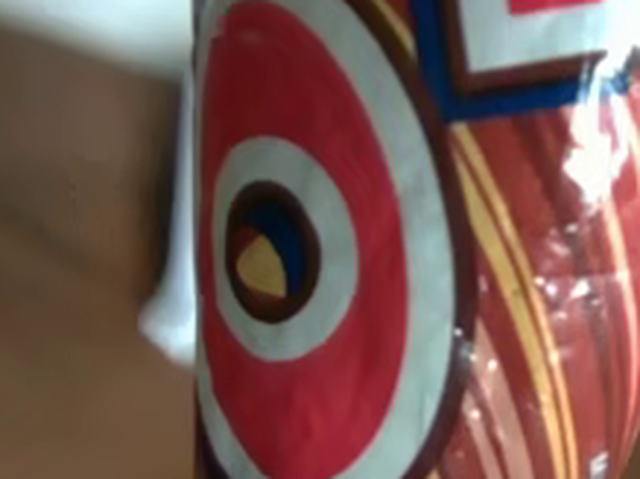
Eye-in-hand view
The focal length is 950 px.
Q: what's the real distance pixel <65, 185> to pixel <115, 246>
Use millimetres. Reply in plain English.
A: About 38 millimeters apart.
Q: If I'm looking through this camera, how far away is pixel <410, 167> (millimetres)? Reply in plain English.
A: About 66 millimeters from the camera.
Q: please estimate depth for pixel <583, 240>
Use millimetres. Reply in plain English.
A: Roughly 64 millimeters.
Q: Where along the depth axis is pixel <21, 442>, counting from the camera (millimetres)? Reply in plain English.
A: Roughly 430 millimeters.
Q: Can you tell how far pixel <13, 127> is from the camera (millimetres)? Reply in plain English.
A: It's about 490 millimeters away.
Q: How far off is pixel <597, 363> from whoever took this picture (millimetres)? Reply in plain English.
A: Roughly 66 millimeters.
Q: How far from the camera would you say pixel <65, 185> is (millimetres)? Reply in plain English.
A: 493 millimeters or so.
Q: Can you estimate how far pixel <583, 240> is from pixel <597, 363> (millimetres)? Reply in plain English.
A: Roughly 9 millimeters.
